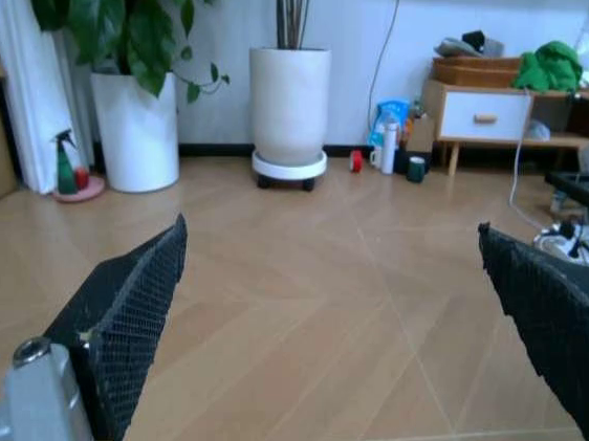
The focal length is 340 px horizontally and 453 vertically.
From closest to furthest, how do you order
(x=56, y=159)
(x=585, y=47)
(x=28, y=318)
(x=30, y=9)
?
(x=28, y=318), (x=30, y=9), (x=56, y=159), (x=585, y=47)

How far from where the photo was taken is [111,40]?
1.301 metres

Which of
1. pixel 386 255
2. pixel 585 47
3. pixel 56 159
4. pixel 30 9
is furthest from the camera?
pixel 585 47

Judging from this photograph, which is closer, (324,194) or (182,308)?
(182,308)

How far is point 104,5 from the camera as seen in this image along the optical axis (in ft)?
4.230

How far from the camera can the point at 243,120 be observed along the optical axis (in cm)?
211.4

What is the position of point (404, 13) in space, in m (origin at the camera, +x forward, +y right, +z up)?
(2.002, 0.648, 0.920)

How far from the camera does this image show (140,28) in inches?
55.47

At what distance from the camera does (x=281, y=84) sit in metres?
1.547

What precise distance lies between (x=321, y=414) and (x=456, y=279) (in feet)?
2.231

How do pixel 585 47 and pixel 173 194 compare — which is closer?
pixel 173 194

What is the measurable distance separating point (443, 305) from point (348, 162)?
1169 millimetres

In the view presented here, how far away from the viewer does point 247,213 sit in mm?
1515

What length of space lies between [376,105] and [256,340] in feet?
5.230

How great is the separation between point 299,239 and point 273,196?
386mm

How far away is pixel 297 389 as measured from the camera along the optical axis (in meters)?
0.793

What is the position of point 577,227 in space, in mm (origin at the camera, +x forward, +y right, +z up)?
(1422, 1211, -23)

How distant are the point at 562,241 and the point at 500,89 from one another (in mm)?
803

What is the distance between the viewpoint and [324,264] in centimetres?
121.4

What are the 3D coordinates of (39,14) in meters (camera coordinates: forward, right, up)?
(1.398, -1.056, 0.640)

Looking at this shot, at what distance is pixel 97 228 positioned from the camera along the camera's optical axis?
1.361 meters

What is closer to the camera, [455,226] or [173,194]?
[455,226]

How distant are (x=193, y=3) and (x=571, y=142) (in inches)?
87.56
